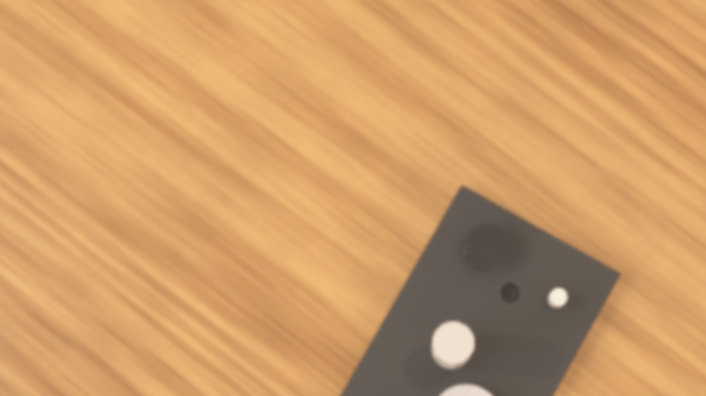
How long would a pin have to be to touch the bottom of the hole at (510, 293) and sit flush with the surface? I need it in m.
0.005 m
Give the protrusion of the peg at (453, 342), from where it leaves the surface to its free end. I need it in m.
0.049 m
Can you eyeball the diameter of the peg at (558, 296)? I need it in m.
0.008 m
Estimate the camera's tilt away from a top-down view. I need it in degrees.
11°
